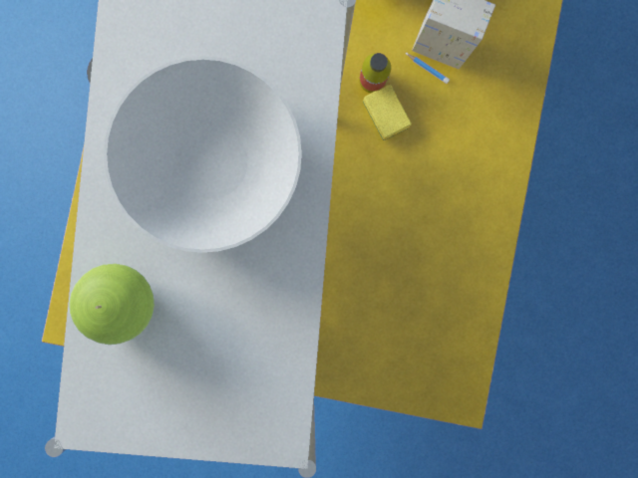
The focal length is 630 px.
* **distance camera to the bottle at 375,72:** 111.4 centimeters.
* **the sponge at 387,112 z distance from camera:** 117.8 centimeters.
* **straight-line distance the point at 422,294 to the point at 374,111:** 35.6 centimeters.
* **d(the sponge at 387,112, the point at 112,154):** 67.6 centimeters.
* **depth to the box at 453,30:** 105.9 centimeters.
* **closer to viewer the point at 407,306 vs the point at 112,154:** The point at 112,154.
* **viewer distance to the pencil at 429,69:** 120.5 centimeters.
